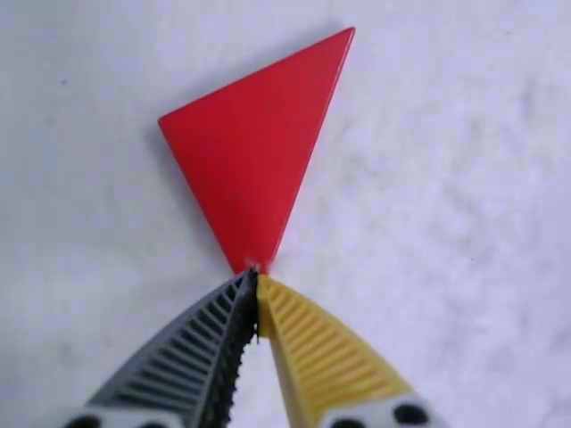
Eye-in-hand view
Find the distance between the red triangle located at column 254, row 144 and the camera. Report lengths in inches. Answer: Estimated at 4.9 in.
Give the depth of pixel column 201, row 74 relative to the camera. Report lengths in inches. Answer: It's roughly 5.2 in from the lens.
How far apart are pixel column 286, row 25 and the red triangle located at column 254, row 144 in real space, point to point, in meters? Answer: Looks like 0.041 m.
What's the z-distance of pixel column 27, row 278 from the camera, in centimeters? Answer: Its depth is about 13.8 cm.
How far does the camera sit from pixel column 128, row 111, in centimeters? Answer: Looks like 13.3 cm.
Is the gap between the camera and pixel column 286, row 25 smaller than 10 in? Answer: Yes
